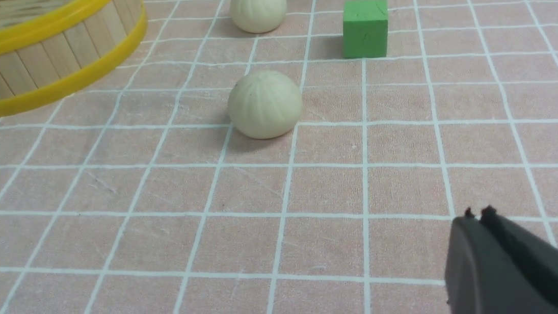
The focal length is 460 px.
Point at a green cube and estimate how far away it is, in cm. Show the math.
Location: (366, 11)
Edge pixels: (343, 28), (388, 28)
Apparent span = 388 − 343 = 45 px
Physical span ≈ 3.6 cm
Distance from the camera = focal length × physical span ÷ apparent span = 460 × 3.6 ÷ 45 = 36.8 cm
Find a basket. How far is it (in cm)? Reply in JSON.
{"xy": [54, 21], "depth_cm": 36.8}
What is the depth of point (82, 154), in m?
0.348
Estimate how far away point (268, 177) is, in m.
0.309
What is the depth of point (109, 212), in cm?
30.3
